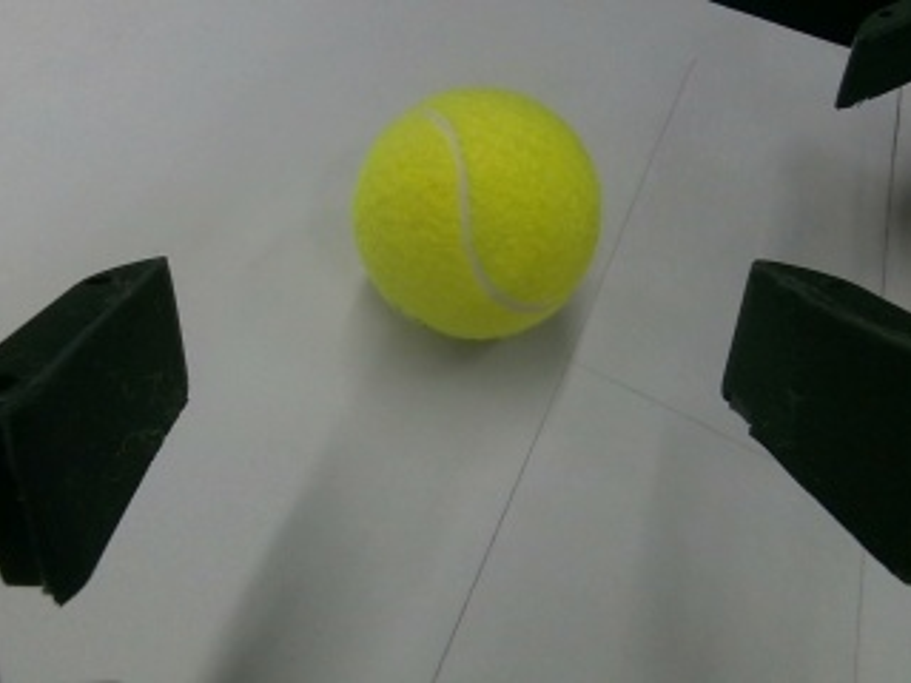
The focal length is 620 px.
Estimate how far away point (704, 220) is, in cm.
23.2
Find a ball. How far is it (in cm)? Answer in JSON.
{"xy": [476, 214], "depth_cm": 14.0}
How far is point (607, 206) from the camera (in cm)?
22.9
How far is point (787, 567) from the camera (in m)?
0.162
